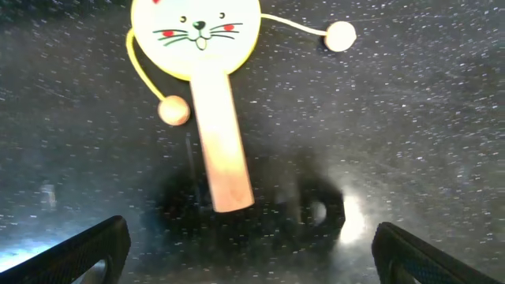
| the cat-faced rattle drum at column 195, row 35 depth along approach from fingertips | 4 centimetres |
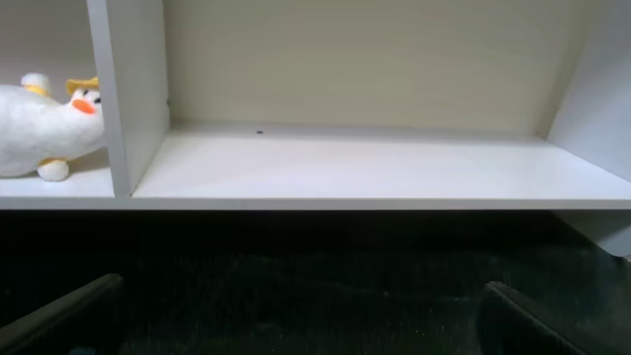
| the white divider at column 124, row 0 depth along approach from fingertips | 23 centimetres |
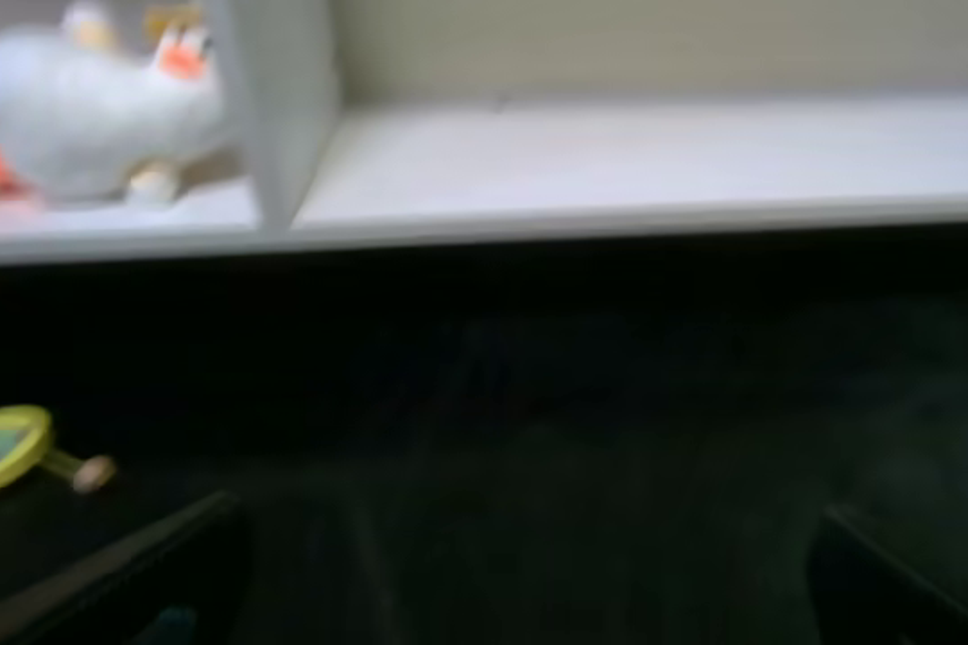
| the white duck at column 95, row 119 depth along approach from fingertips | 20 centimetres |
